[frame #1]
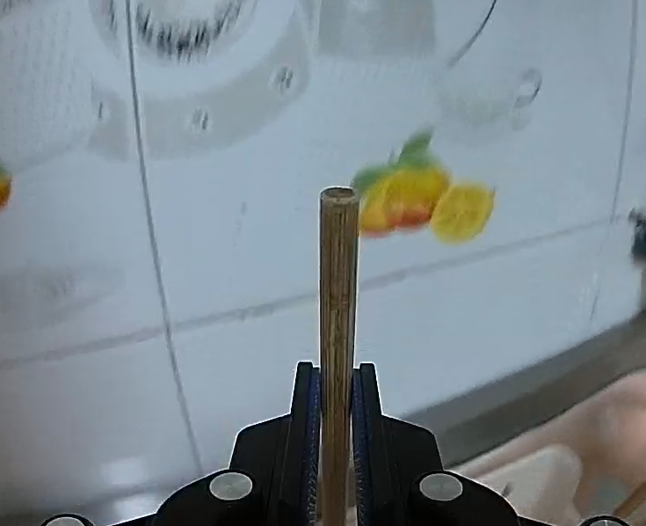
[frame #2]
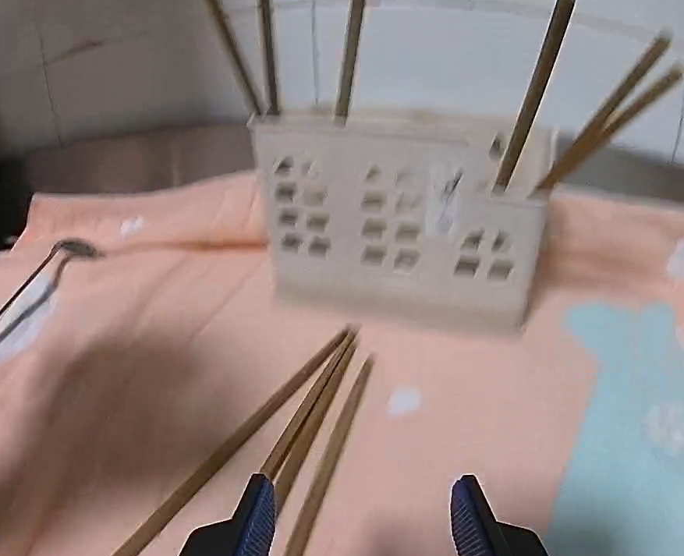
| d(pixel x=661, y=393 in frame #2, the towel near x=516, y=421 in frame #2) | 0.118 meters. |
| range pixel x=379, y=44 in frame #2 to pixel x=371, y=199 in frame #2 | 0.180 meters. |
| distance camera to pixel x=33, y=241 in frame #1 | 0.219 meters. |
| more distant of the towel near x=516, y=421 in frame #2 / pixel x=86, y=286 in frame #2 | Pixel x=86, y=286 in frame #2. |
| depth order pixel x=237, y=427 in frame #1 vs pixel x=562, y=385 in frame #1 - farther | Pixel x=562, y=385 in frame #1. |
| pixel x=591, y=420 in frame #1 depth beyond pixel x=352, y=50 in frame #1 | 0.178 meters. |
